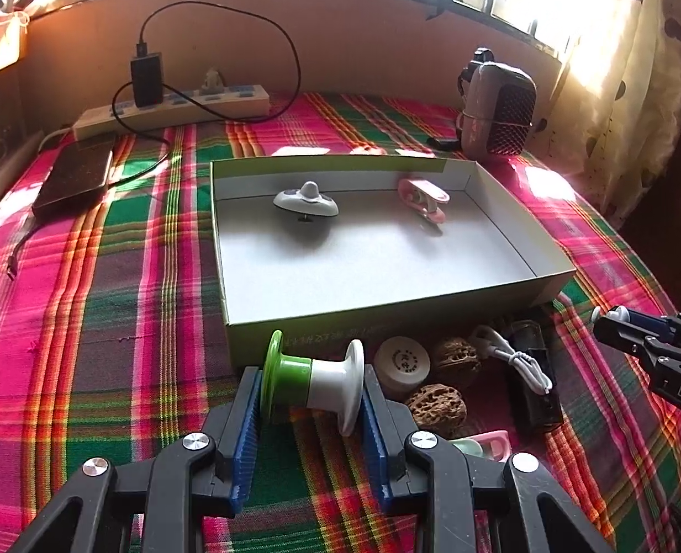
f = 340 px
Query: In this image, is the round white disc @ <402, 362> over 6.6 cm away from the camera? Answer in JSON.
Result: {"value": true}
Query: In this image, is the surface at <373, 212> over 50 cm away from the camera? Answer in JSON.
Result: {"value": false}
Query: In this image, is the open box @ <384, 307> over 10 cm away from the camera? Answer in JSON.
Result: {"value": true}
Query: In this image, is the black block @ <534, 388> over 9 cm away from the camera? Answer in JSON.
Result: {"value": true}
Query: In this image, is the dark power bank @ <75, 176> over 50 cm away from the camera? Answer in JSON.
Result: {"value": false}
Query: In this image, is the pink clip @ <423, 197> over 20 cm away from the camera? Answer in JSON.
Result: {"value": true}
